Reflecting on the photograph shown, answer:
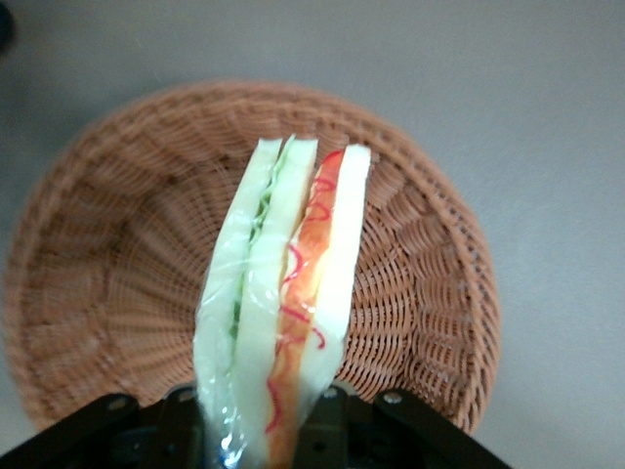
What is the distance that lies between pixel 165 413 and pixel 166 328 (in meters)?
0.177

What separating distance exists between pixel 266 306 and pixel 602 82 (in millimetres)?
269

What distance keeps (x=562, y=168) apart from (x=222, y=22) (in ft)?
0.809

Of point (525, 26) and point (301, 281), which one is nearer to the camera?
point (301, 281)

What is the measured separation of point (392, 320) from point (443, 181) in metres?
0.105

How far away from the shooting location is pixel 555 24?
240mm

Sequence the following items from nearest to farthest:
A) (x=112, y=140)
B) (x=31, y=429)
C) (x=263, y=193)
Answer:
1. (x=263, y=193)
2. (x=112, y=140)
3. (x=31, y=429)

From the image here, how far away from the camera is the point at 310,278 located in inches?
4.90

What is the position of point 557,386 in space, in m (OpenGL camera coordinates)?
(0.183, -0.111, -0.284)

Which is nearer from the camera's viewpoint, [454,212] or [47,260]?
[454,212]

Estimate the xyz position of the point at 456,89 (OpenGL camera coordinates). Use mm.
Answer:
(93, 99, -248)

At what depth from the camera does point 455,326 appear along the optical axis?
0.231m

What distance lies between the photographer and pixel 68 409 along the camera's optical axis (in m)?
0.246

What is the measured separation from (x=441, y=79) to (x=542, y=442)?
28.2 centimetres

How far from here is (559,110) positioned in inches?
9.80

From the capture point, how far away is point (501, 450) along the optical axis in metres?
0.294

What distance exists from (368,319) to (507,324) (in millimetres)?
107

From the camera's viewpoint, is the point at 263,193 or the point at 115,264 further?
the point at 115,264

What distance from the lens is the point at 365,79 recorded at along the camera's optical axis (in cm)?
24.8

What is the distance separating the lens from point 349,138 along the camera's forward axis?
20.4 centimetres

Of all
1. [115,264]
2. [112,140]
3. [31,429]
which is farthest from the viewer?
[31,429]

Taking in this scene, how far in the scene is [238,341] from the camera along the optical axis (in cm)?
11.5

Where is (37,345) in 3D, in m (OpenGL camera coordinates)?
(-0.172, -0.066, -0.234)
